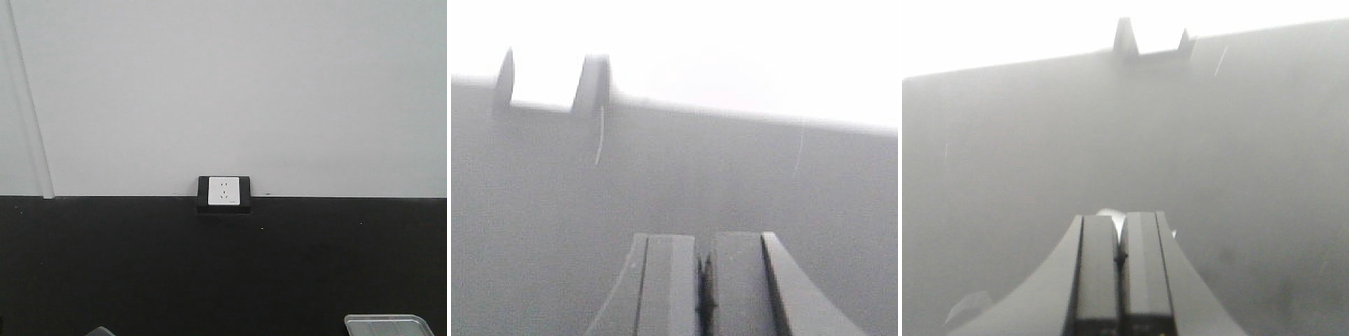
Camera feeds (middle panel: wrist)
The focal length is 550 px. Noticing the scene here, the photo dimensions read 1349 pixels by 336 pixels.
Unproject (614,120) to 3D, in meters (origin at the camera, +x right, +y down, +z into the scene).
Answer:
(-0.083, -0.065, 0.763)

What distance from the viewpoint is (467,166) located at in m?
0.609

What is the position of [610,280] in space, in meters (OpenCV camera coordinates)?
(-0.049, 0.085, 0.433)

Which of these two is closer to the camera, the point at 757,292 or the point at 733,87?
the point at 757,292

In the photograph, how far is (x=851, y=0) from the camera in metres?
0.729

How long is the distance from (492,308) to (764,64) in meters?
0.523

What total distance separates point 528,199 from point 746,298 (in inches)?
18.22

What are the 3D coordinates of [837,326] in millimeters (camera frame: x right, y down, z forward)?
(25, 24, 87)

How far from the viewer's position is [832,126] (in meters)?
0.785

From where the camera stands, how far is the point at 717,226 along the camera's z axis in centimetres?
51.8

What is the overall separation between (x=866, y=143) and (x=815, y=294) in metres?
0.679

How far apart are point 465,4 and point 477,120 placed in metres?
0.185

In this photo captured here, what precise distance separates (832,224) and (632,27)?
1.384 ft

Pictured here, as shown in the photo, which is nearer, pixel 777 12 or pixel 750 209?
pixel 750 209

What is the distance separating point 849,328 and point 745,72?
2.410 ft

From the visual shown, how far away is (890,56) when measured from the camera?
2.487 feet

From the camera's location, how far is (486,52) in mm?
841

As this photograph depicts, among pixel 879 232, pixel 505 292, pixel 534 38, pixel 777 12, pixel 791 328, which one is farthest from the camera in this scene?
pixel 534 38

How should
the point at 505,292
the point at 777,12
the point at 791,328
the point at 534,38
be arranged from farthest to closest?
the point at 534,38, the point at 777,12, the point at 505,292, the point at 791,328

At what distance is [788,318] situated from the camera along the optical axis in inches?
3.48

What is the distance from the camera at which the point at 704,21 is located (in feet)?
2.528

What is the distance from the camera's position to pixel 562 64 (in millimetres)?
799
